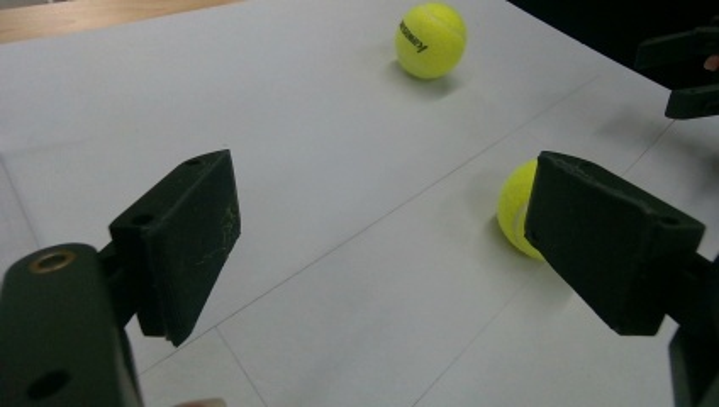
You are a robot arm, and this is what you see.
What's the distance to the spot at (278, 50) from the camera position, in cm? 35.1
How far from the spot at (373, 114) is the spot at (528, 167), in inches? 5.4
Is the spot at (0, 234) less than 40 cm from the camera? yep
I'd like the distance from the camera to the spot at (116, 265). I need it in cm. 6.9
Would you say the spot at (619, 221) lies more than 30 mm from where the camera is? yep
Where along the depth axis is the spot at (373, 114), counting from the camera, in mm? 315
